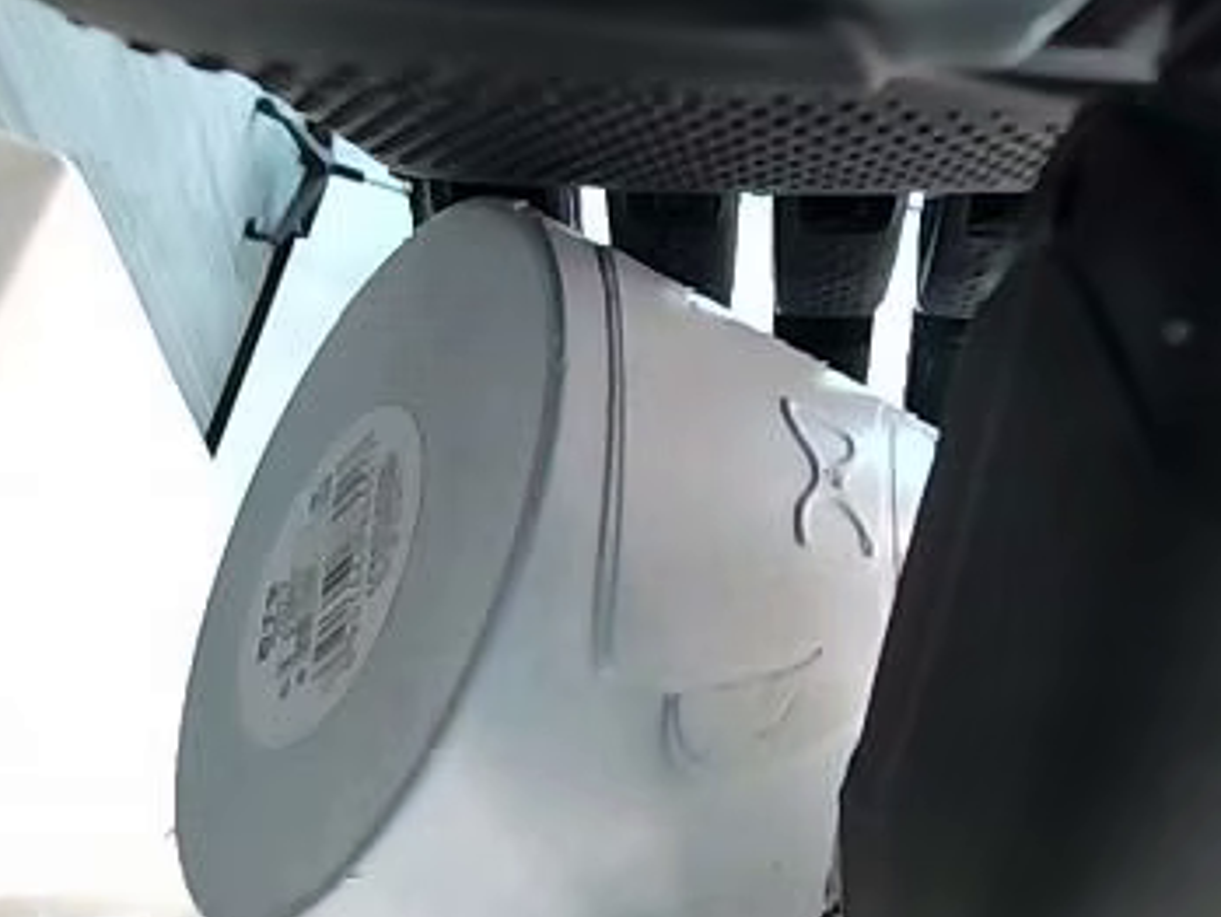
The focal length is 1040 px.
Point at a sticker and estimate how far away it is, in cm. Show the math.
Pixel: (334, 572)
Endpoints: (268, 747), (396, 406)
Size in pixels = sqrt((396 - 268)^2 + (747 - 406)^2) = 364 px
True size: about 3.2 cm
Depth = focal length * true size / size in pixels = 1040 * 3.2 / 364 = 9.1 cm
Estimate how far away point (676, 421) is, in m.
0.09
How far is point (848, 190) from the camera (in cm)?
8.5
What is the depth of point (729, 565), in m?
0.09
